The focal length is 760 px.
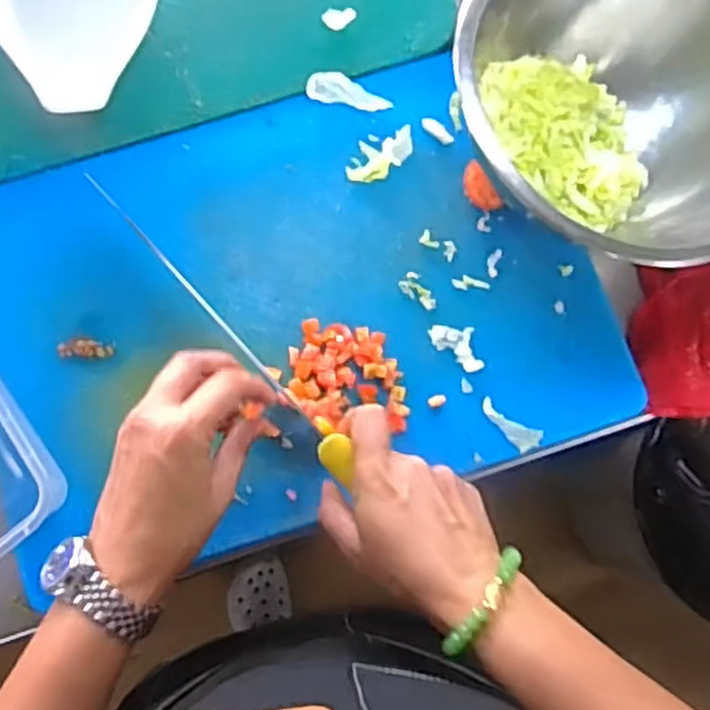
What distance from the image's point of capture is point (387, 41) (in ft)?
1.91

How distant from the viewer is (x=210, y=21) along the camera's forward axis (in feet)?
1.84

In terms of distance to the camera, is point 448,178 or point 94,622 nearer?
point 94,622

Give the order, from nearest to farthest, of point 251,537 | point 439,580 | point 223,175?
point 439,580 → point 251,537 → point 223,175

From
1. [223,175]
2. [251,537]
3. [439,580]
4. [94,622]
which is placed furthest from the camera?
[223,175]

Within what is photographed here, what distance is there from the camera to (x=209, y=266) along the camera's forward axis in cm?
53.8

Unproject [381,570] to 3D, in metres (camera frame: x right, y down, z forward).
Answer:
(0.013, 0.118, 0.416)

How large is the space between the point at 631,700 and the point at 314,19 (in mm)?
488

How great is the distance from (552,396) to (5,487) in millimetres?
381

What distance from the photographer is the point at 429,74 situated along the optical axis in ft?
1.91

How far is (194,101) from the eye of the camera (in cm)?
55.3

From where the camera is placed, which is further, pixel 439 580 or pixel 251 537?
pixel 251 537

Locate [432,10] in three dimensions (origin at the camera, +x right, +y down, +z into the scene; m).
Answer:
(0.055, -0.256, 0.583)

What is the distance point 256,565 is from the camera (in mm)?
1265

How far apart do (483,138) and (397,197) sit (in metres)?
0.10

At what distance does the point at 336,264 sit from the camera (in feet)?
1.80

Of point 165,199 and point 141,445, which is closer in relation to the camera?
point 141,445

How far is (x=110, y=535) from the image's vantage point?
0.36m

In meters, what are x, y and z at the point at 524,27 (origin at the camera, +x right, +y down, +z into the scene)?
(0.108, -0.213, 0.518)

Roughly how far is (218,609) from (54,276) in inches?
33.89

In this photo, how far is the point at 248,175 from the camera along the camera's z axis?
21.97 inches

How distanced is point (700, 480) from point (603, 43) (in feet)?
1.83

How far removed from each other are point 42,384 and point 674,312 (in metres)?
0.45
